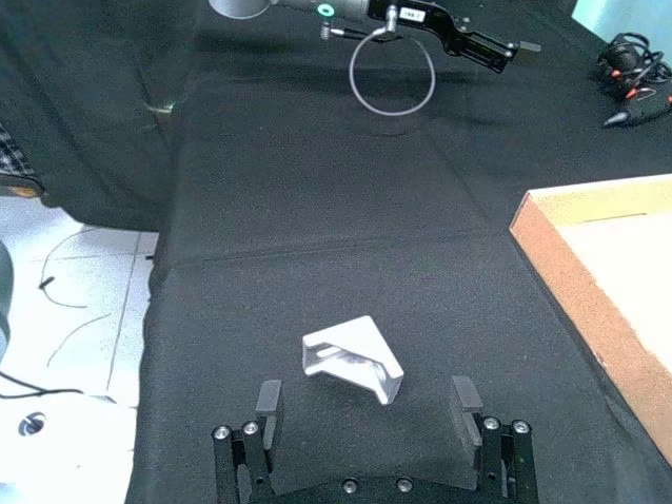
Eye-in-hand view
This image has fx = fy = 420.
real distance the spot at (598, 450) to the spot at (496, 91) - 39.9 centimeters
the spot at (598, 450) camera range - 22.2 centimeters
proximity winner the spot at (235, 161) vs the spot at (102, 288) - The spot at (235, 161)
